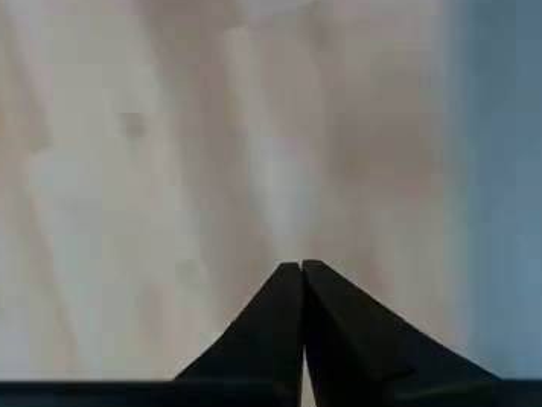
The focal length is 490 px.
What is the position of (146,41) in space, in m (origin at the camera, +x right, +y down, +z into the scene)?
(-0.058, -0.075, 0.225)

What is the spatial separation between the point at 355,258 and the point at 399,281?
0.069 ft

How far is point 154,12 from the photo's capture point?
22.2 cm

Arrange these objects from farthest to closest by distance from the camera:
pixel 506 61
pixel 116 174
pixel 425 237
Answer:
pixel 116 174 → pixel 425 237 → pixel 506 61

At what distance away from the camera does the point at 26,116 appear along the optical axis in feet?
0.827

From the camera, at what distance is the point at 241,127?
0.221 m

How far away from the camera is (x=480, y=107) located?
0.631ft

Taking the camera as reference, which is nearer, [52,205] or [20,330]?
[52,205]

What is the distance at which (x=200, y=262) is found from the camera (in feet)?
0.789

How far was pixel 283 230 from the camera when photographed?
0.739 ft

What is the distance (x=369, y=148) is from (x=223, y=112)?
0.067 metres

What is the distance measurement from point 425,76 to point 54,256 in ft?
0.683

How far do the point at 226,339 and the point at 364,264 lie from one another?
6.14 inches

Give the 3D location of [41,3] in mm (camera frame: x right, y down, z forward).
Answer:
(-113, -98, 236)

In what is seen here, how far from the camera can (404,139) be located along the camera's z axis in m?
0.203

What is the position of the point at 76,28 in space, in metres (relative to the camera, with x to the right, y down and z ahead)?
(-0.094, -0.085, 0.234)

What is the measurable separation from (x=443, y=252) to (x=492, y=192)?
0.031 m

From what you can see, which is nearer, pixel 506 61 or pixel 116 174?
pixel 506 61

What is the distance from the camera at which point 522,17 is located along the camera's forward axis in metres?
0.182

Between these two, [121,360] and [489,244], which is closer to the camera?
[489,244]

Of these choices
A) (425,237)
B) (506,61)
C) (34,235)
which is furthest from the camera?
(34,235)

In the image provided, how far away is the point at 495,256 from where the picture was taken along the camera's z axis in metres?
0.202

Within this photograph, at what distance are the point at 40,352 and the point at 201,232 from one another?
13.3 centimetres
